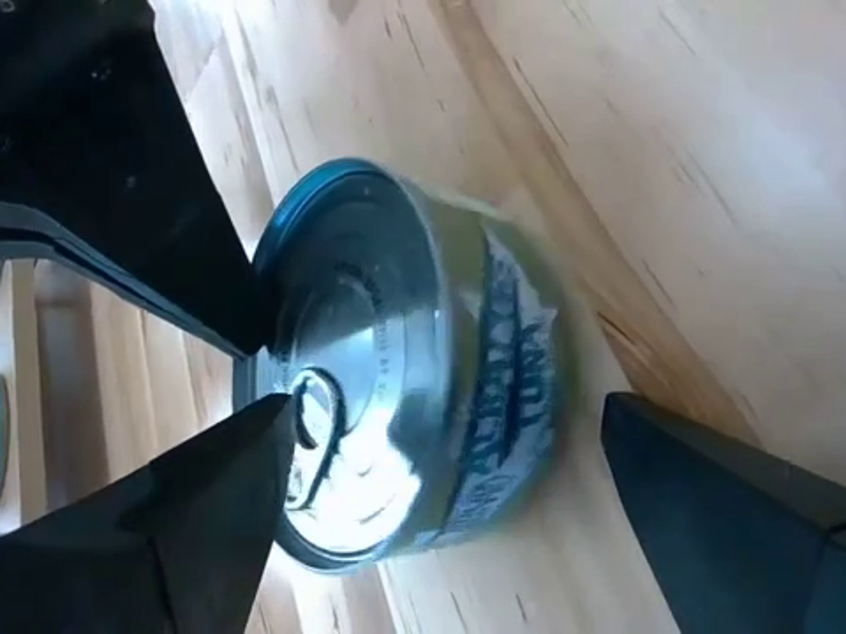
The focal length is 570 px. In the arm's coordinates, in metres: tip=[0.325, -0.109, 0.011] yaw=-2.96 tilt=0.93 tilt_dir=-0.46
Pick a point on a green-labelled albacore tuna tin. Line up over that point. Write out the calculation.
Green-labelled albacore tuna tin: at (413, 353)
Where the gripper would land: (456, 421)
Gap right in the image ≈ -0.003 m
Gap up in the image ≈ 0.013 m
Image right, in the arm's axes = (cos(yaw), sin(yaw)) = (cos(-2.96), sin(-2.96)) = (-0.984, -0.181)
Image up, in the arm's axes = (-sin(yaw), cos(yaw)) = (0.181, -0.984)
Move = gap right × image right + gap up × image up = -0.003 × (-0.984, -0.181) + 0.013 × (0.181, -0.984) = (0.005, -0.012) m
Target = tip + move = (0.325, -0.109) + (0.005, -0.012) = (0.330, -0.121) m
Distance to move = √(0.005² + (-0.012)²) = 0.013 m
Lined up already (within 0.02 m)? 0.013 < 0.02, so yes
